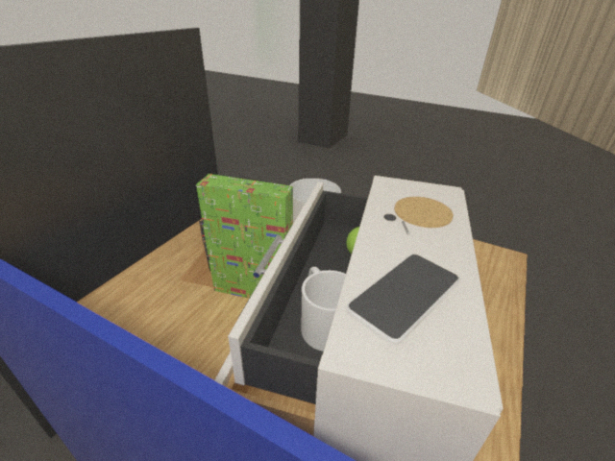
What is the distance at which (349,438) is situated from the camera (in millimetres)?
387

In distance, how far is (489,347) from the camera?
36.1 cm

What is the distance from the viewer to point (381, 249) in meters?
0.493

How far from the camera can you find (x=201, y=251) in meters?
1.023

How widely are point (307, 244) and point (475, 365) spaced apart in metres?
0.334

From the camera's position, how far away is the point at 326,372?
33.5cm

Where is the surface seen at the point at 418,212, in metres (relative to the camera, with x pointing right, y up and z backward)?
(0.177, 0.028, -0.570)

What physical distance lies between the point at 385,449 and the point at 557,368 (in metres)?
1.429

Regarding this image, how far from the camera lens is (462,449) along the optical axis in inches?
13.47

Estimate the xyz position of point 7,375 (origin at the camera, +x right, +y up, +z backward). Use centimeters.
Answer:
(-82.1, -39.6, -97.5)

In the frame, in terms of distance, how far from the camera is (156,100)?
1.145m

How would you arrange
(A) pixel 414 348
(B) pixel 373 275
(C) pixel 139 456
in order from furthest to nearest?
(C) pixel 139 456, (B) pixel 373 275, (A) pixel 414 348

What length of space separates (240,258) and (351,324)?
1.538 ft

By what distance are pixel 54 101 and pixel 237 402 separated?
0.932 meters

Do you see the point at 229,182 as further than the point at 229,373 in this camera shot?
Yes

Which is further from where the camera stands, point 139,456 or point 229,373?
point 139,456

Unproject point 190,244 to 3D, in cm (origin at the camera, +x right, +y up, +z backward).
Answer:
(-34.3, -4.1, -104.8)

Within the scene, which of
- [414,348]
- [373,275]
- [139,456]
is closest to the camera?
[414,348]

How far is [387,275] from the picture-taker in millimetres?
436

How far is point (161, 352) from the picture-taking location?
0.359 m

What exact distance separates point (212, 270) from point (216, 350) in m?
0.190

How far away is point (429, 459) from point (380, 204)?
0.363 meters

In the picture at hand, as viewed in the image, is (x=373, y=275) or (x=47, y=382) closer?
(x=373, y=275)
